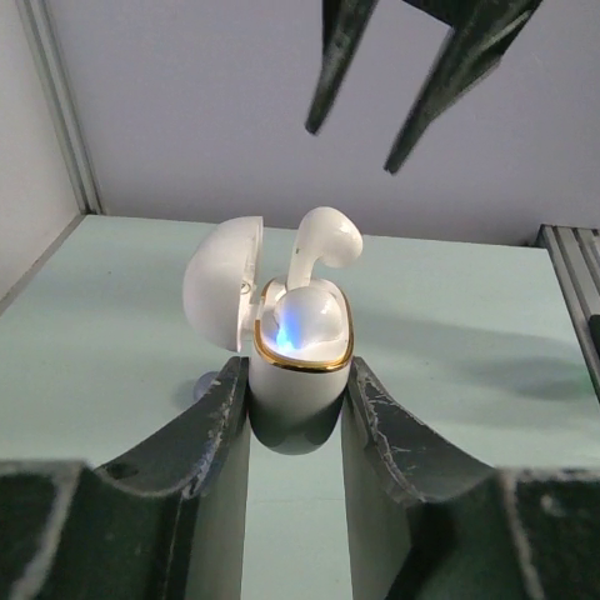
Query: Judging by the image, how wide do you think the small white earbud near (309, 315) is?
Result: I'd estimate 1.5 centimeters.
